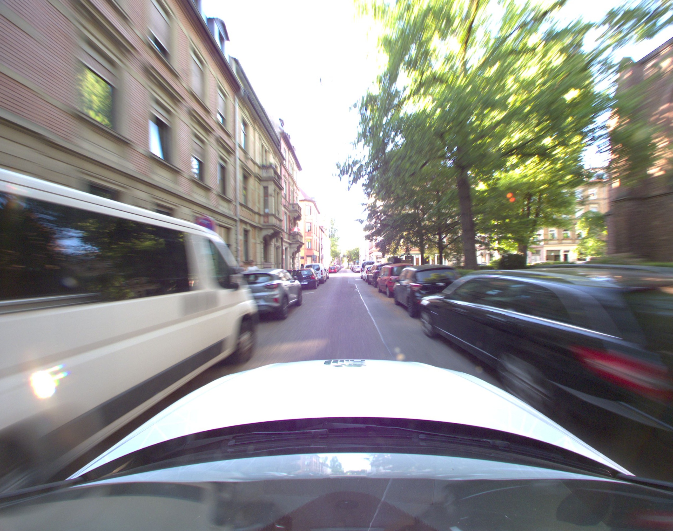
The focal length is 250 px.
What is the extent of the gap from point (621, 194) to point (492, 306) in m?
20.2

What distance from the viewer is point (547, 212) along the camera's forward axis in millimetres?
32104

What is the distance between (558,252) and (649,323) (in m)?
55.9

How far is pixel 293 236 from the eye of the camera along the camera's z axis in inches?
1155

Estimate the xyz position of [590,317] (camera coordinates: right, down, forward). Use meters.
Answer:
(2.08, 0.44, 2.10)

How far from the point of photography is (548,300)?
2539 millimetres

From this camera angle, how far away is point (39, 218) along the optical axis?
153 centimetres

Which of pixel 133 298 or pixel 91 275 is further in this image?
pixel 133 298

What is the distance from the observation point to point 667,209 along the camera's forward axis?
14177 mm

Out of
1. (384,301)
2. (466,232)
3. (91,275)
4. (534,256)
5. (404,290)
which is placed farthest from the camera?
(534,256)

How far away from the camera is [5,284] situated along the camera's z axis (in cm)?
131

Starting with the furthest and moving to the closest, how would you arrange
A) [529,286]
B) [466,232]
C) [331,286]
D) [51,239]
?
1. [331,286]
2. [466,232]
3. [529,286]
4. [51,239]

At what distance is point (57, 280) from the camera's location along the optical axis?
1.57 meters

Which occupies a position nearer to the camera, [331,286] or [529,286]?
[529,286]

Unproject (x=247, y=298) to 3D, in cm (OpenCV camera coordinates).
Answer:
(-163, 59, 437)

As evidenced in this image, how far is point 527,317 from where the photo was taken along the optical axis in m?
2.70

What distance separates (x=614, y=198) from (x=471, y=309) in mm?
20100

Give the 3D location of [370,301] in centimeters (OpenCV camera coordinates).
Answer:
(125, 157, 1072)

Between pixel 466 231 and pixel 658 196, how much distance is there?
1125 cm

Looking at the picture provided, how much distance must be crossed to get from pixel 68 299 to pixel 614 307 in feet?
13.3

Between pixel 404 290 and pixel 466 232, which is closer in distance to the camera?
pixel 404 290

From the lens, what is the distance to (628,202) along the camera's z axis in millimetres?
15141

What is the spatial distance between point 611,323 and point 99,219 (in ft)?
13.3
